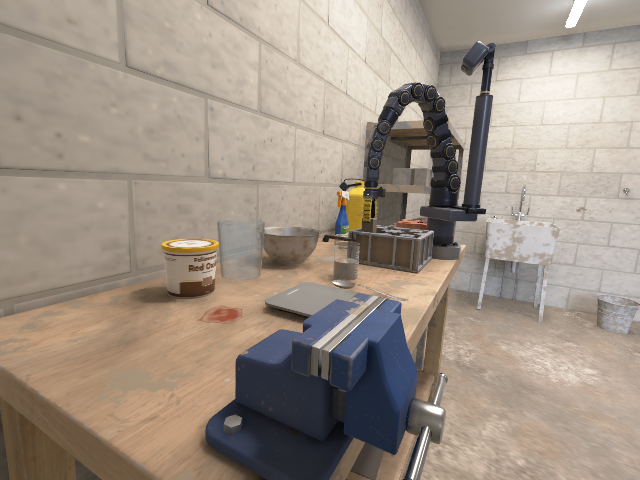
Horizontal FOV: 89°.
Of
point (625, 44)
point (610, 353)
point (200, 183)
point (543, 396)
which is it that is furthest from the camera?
point (625, 44)

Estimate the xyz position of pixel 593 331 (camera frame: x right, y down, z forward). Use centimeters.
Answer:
(233.4, 78.1, 276.5)

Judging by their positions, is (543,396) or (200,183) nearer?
(200,183)

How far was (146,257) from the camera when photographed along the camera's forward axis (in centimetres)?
78.3

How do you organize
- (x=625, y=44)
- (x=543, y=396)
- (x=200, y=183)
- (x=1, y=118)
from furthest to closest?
(x=625, y=44) > (x=543, y=396) > (x=200, y=183) > (x=1, y=118)

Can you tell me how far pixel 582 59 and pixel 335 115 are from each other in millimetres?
2934

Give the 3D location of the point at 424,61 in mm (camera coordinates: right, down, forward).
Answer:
(951, -1625, 2949)

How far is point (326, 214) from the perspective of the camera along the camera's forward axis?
159.5 centimetres

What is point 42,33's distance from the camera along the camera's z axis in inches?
22.11

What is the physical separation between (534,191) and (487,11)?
171.1 cm

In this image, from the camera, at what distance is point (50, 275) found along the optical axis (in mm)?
614

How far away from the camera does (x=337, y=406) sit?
0.998 feet

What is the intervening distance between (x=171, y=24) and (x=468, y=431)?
6.364ft

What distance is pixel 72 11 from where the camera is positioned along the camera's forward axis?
596 mm

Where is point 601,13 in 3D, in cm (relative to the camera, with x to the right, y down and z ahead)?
(228.6, -183.9, 263.0)

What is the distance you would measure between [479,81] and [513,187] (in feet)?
3.812

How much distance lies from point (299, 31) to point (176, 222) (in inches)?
34.67

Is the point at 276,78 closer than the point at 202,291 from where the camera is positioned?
No

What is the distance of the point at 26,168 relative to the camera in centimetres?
56.4

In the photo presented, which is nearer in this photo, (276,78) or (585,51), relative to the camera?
(276,78)

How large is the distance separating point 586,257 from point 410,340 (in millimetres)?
3551

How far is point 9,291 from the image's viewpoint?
0.564 metres

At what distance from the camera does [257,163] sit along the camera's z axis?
1.097 metres
